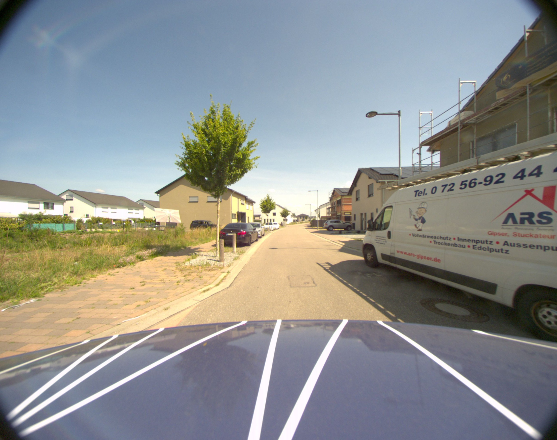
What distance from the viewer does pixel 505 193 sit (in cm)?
280

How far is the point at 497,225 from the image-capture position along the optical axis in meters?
2.84

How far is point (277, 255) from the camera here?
9413 mm

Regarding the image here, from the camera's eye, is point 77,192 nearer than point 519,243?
No

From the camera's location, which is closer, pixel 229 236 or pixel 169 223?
pixel 229 236

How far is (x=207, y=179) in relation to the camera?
24.7 ft

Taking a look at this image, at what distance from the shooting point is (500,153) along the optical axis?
8393 mm

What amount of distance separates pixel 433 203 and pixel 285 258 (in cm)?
598

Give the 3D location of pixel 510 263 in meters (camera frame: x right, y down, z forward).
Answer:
(3.15, 0.57, 2.67)

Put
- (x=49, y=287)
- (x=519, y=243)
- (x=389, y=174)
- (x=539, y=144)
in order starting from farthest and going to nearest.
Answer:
(x=389, y=174) > (x=539, y=144) > (x=49, y=287) > (x=519, y=243)

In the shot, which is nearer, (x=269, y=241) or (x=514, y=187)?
(x=514, y=187)

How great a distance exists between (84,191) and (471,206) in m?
68.3

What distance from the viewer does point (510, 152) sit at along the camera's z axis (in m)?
7.21

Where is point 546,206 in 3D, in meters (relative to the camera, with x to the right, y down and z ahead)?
(3.26, -0.19, 2.38)

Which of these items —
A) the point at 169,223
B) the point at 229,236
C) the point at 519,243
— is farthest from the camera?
the point at 169,223

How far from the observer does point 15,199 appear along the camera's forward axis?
105ft

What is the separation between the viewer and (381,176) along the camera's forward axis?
19.6 m

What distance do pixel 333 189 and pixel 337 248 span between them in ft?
90.9

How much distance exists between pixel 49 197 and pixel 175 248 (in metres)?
45.8

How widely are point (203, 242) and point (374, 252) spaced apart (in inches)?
469

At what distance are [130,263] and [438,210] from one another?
904cm

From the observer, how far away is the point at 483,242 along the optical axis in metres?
3.00

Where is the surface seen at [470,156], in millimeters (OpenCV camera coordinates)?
(9554, -3306, 9784)
